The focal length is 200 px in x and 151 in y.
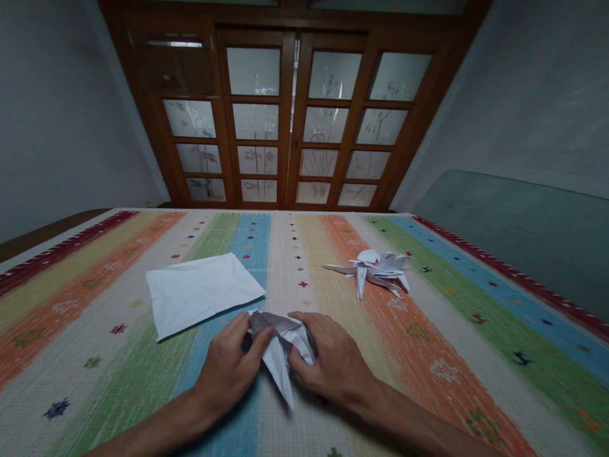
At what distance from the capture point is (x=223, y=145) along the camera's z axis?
187.8 centimetres

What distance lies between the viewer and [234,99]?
63.16 inches

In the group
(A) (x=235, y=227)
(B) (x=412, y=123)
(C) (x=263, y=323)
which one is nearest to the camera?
(C) (x=263, y=323)

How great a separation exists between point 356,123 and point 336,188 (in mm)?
830

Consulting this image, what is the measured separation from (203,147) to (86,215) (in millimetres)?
1584

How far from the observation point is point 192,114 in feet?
5.51

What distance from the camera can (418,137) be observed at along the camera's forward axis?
81.63 inches

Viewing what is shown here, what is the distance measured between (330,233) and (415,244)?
28.9 cm

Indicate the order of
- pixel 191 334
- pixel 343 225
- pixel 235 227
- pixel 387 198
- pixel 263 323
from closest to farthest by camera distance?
1. pixel 263 323
2. pixel 191 334
3. pixel 235 227
4. pixel 343 225
5. pixel 387 198

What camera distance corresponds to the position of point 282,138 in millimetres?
1901

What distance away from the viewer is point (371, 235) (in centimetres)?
74.4

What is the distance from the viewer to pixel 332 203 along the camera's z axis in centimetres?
249.7

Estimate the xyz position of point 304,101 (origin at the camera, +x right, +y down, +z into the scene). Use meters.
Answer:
(-0.006, -1.431, 1.701)

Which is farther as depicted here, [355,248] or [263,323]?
[355,248]

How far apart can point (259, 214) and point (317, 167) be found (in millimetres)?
1602

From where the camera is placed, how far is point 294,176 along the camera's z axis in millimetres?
2195

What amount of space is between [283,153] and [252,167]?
0.37 meters

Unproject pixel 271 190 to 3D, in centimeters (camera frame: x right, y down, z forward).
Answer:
(-38.3, -59.8, 228.2)

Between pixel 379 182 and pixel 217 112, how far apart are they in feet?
6.21

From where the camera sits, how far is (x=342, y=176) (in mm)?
2253

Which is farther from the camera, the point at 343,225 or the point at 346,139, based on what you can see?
the point at 346,139

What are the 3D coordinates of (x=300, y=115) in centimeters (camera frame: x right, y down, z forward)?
(-3.8, -135.4, 178.9)

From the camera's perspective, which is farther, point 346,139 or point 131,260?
point 346,139
